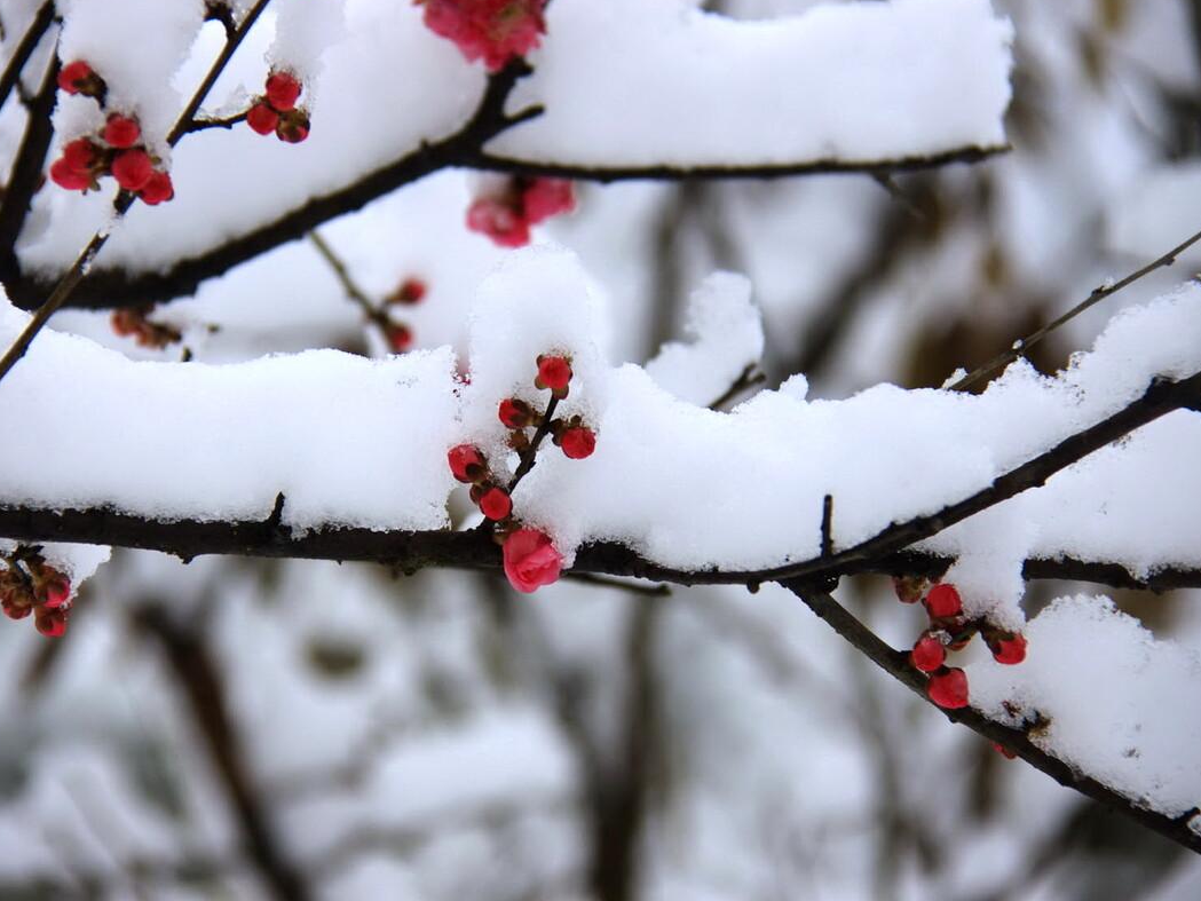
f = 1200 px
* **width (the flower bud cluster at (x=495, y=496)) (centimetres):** 3.3
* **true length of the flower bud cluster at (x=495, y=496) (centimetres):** 5.6
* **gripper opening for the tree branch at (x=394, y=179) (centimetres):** 0.9
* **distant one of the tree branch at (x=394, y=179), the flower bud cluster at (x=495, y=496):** tree branch
